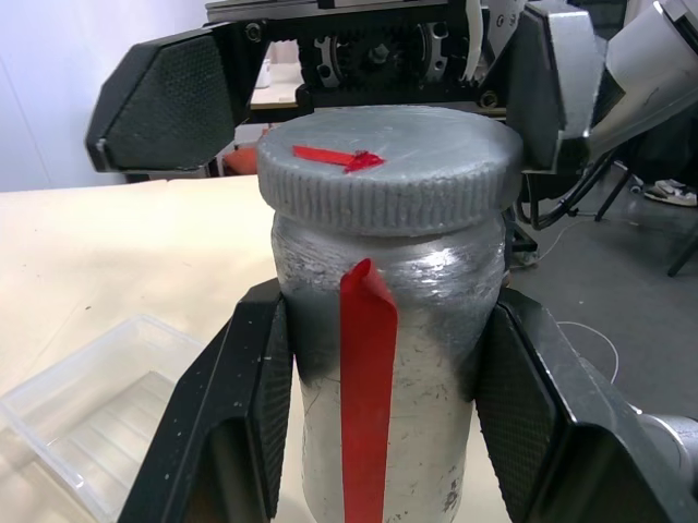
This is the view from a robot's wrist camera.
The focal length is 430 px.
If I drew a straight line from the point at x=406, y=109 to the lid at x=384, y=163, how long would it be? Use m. about 0.034 meters
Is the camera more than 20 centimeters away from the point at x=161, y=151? no
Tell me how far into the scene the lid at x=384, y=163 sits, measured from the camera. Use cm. about 6.5 centimeters
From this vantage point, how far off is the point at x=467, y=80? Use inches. about 5.1 inches
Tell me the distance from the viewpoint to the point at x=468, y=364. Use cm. about 7.9 centimeters
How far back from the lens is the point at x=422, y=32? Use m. about 0.123 meters
